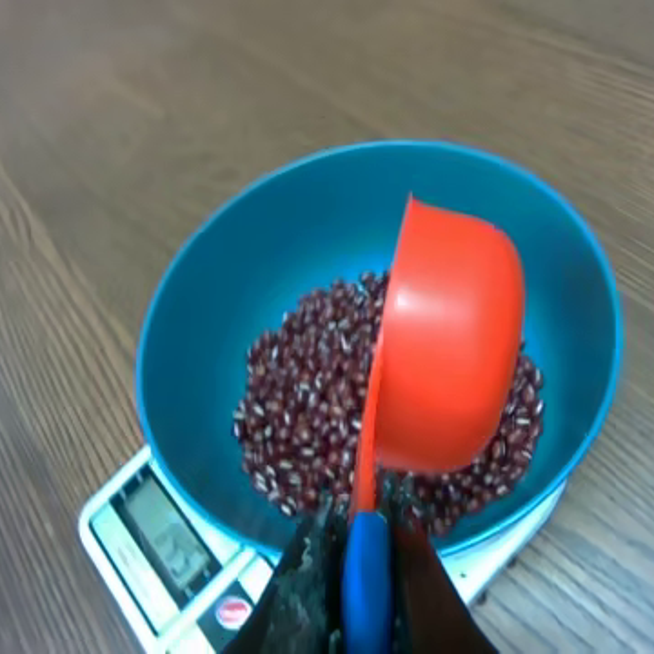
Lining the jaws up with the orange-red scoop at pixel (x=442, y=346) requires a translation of 1 centimetre to the right and 2 centimetres up.
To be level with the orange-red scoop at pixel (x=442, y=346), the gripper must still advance 3 centimetres.
